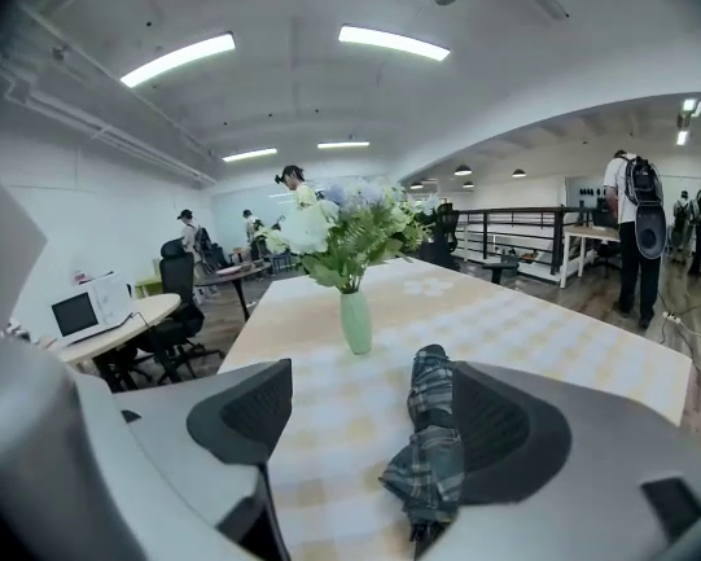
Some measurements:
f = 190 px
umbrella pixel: column 429, row 443
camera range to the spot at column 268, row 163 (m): 5.19
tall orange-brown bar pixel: tall orange-brown bar not visible
